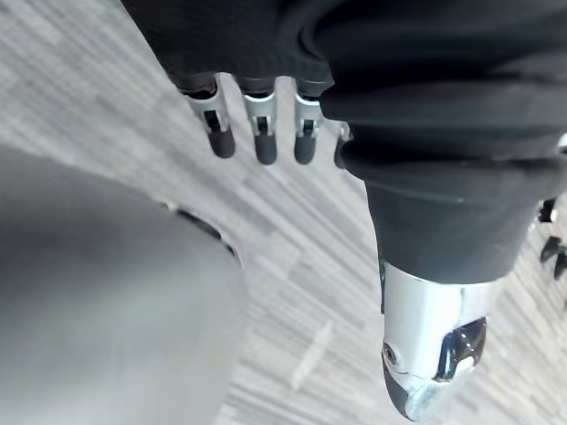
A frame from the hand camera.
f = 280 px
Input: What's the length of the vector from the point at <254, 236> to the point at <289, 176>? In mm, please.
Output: about 177 mm
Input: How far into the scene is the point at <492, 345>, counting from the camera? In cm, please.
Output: about 108.3 cm
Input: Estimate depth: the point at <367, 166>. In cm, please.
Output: about 7.3 cm
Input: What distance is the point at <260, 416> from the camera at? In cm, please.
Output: about 78.3 cm
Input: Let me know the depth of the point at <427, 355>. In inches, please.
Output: about 3.7 in
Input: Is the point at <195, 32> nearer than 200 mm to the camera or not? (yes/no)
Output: yes
